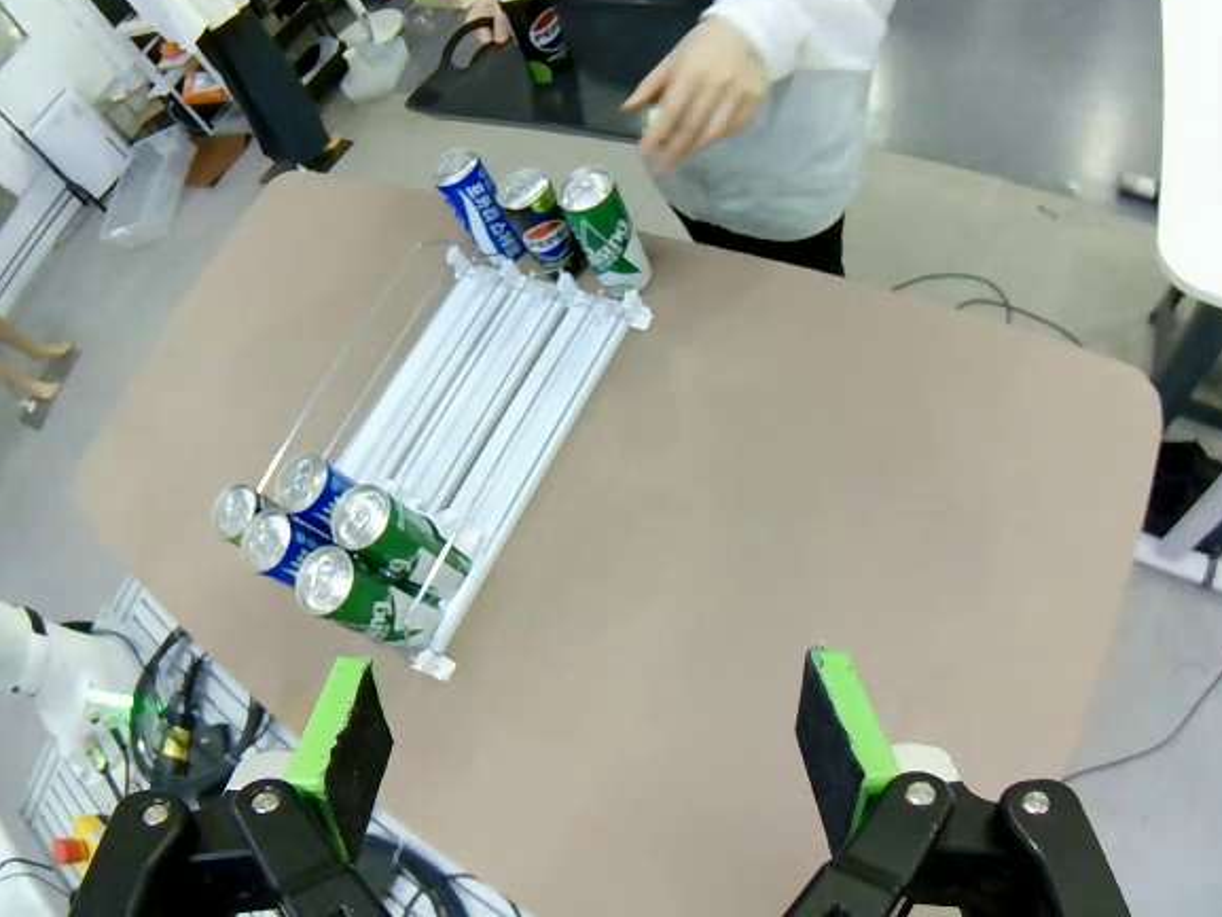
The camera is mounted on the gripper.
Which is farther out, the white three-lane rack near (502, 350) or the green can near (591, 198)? the white three-lane rack
